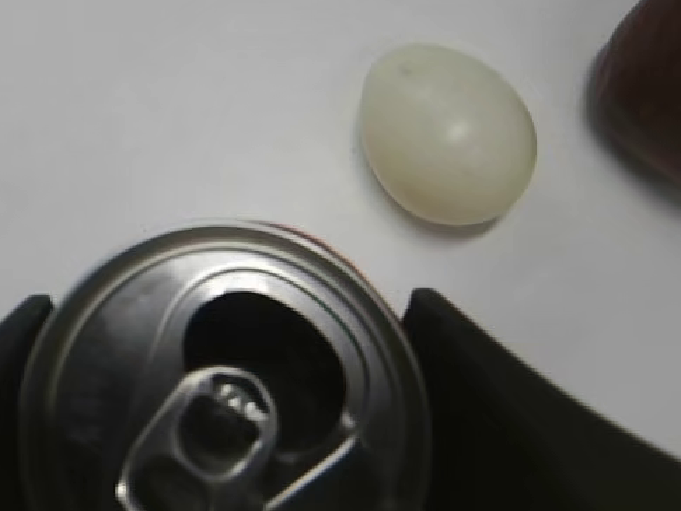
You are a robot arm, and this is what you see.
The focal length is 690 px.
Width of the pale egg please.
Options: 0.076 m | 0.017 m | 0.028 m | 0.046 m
0.046 m
